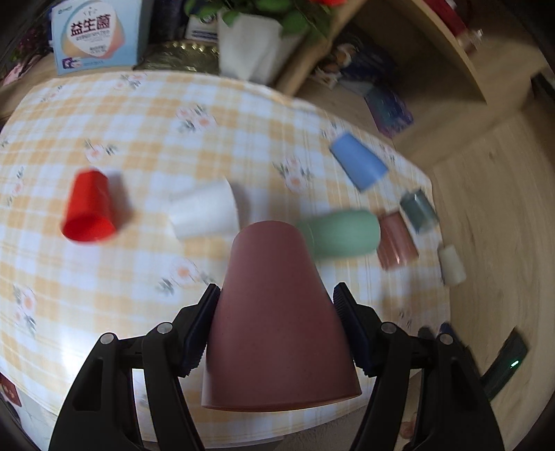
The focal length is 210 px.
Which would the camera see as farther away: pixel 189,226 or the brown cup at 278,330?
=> pixel 189,226
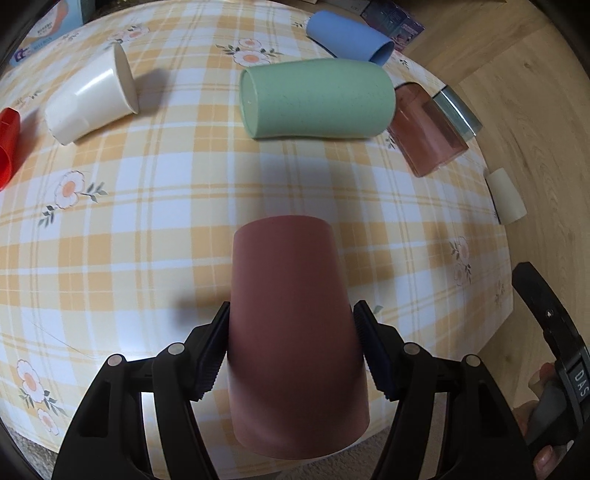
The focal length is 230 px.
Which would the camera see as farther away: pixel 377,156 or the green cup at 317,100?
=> pixel 377,156
